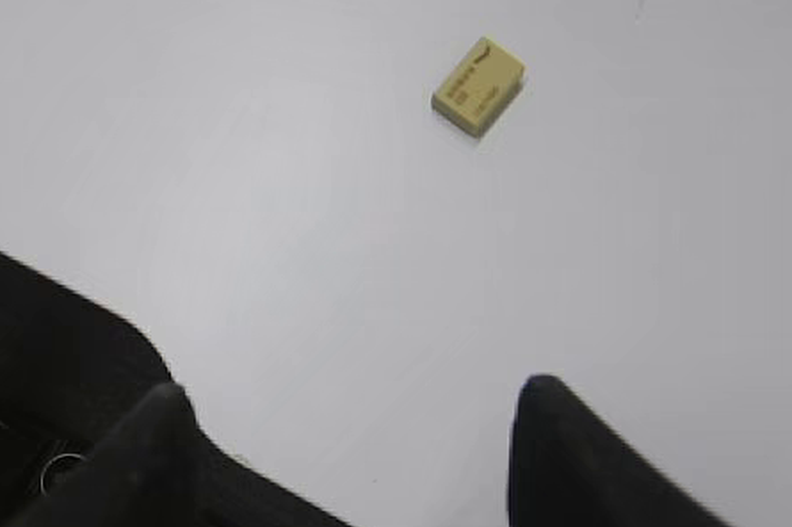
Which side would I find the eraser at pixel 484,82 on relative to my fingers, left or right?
right
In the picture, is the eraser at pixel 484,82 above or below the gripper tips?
above
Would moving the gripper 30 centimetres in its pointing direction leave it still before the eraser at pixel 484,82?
no
